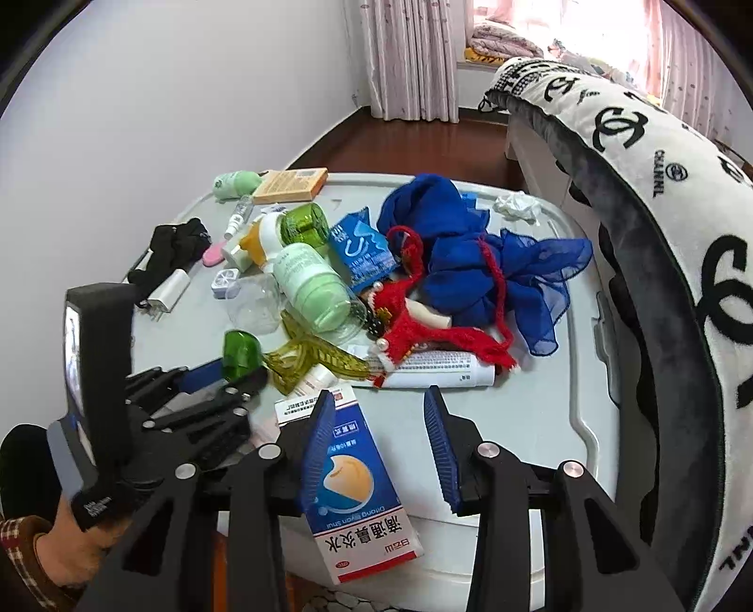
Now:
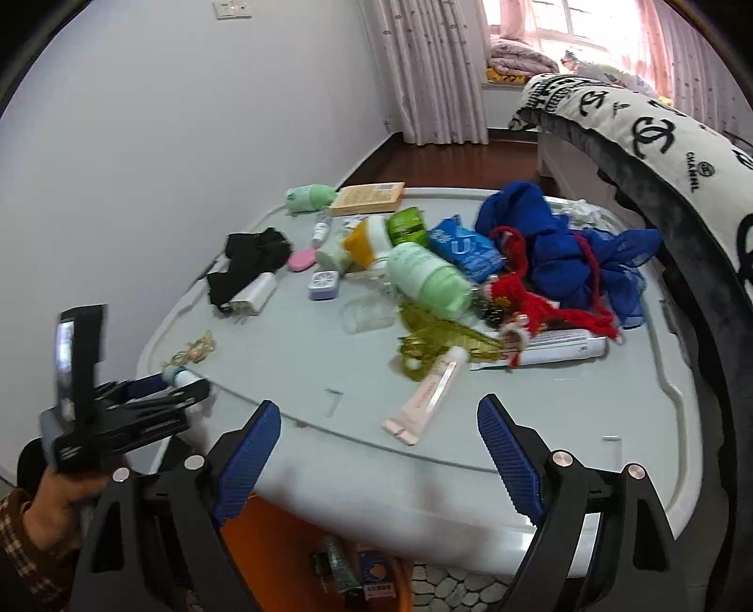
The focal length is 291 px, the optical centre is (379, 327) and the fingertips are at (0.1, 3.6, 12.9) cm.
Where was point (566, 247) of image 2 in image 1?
[463, 255]
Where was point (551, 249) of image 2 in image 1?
[445, 257]
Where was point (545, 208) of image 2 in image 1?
[457, 205]
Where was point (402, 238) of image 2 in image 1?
[293, 239]
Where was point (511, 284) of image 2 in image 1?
[394, 295]
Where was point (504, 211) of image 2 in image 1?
[406, 208]
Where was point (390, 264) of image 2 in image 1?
[275, 268]
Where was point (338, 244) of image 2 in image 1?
[238, 242]
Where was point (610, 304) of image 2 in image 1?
[517, 324]
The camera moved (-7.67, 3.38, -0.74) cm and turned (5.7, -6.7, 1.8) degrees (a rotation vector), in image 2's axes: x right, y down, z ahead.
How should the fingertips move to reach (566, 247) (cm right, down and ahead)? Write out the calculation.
Same point in image 1: (463, 255)
Lens distortion: too large to triangulate
Estimated depth ≈ 20.5 cm
Right of the camera ≈ 16.1 cm
Down from the camera ≈ -6.8 cm
From the fingertips = (right, down, depth) - fingertips = (16.1, -6.8, 20.5) - (0.1, 3.6, 12.9) = (16.0, -10.4, 7.6) cm
If I closed now, would that point be between the fingertips? no
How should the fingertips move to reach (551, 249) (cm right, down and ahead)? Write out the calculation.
Same point in image 1: (445, 257)
Lens distortion: too large to triangulate
Estimated depth ≈ 21.2 cm
Right of the camera ≈ 14.9 cm
Down from the camera ≈ -6.7 cm
From the fingertips = (right, down, depth) - fingertips = (14.9, -6.7, 21.2) - (0.1, 3.6, 12.9) = (14.8, -10.3, 8.3) cm
If I closed now, would that point be between the fingertips? no
